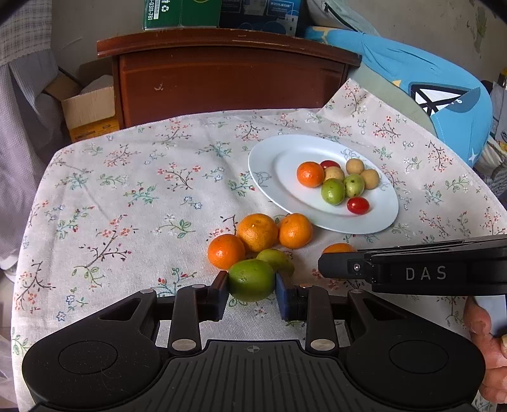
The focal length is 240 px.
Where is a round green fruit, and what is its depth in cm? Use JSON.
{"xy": [250, 279], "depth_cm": 14.0}
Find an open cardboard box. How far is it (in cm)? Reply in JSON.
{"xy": [89, 108], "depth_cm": 36.8}
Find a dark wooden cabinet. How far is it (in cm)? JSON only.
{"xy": [228, 86], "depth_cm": 36.2}
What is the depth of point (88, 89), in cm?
45.5
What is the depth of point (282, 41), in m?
0.31
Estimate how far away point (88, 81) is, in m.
0.51
